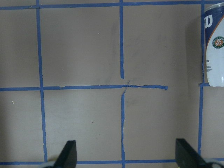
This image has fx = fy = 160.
The bucket at 214,45 lies roughly 39.8 centimeters from the fingertips.
